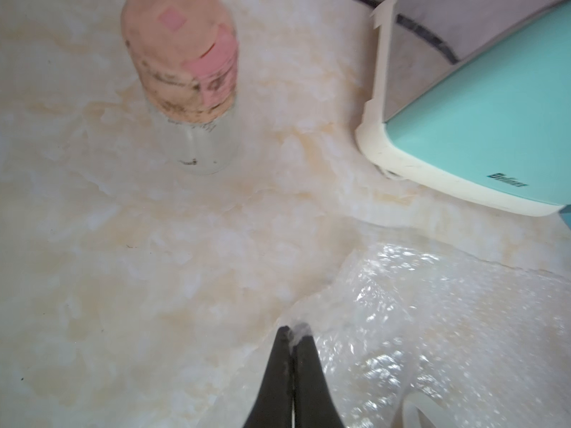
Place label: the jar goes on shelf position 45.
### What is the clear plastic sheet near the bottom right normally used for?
Wrapping or protecting things.

### From this vantage point, how far off is point (5, 328), in m?
0.158

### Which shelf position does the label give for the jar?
The label gives shelf position 45.

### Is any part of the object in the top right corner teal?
Yes, part of it is teal.

### Can you tell how far point (236, 214) is from the camera, in m?
0.205

### Figure out whether the bubble wrap at pixel (445, 334) or point (147, 286) is nearer the camera.
point (147, 286)

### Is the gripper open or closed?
The gripper is closed.

